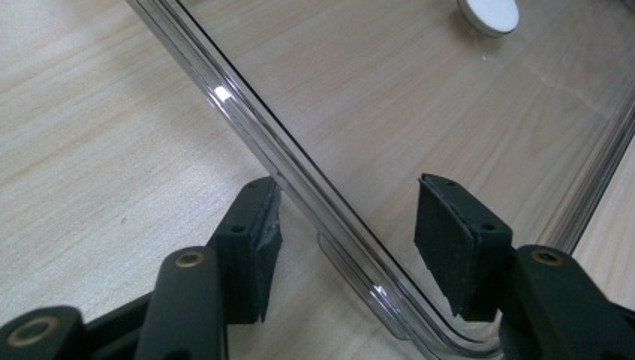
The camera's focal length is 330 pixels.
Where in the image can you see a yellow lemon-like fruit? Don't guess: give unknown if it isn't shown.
unknown
Tell which is farther away: the spot at column 143, row 143 or the knob. Tell me briefly. Don't guess: give unknown if it isn't shown.
Probably the knob.
What is the depth value of the spot at column 505, row 306? Tell me briefly.
Somewhere near 6.9 centimetres.
Does the camera see the spot at column 586, row 29 from a shorter distance than the spot at column 396, row 329? True or false?
False.
